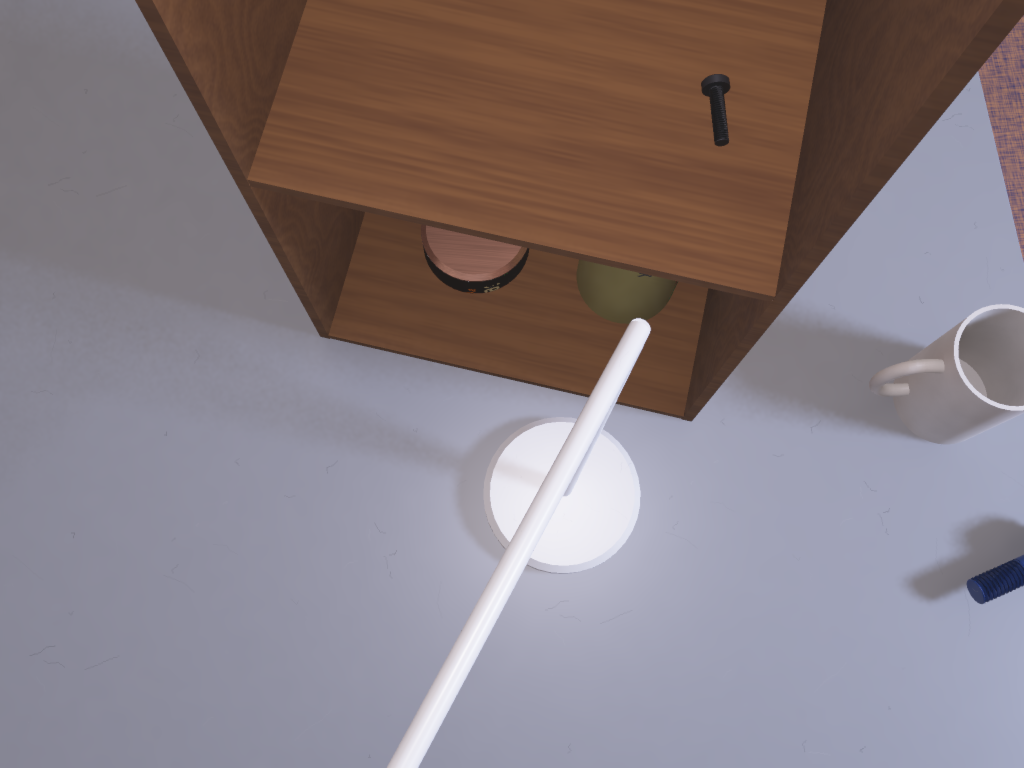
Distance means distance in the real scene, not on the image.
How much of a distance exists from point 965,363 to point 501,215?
1.489ft

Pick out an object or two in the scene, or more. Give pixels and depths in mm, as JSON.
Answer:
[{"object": "bolt", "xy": [717, 104], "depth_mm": 532}]

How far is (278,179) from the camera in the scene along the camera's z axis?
20.83 inches

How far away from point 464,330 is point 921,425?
0.356 metres

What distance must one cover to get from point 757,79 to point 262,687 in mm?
526

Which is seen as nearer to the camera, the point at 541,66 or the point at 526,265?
the point at 541,66

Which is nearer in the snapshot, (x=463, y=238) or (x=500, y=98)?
(x=500, y=98)

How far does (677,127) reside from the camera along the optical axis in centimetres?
54.0

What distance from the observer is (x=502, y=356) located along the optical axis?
0.780 meters

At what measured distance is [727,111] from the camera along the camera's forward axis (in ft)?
1.783

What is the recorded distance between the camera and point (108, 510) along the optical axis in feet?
2.469

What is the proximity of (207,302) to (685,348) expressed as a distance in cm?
38.1

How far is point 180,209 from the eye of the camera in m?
0.818

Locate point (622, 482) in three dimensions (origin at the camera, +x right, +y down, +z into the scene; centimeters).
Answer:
(8.2, 7.3, 74.5)

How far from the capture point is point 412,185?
52.9cm

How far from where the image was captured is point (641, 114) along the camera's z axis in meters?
0.542

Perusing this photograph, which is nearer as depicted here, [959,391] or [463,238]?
[959,391]

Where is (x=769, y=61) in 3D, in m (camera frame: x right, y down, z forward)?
(0.142, -0.178, 0.552)
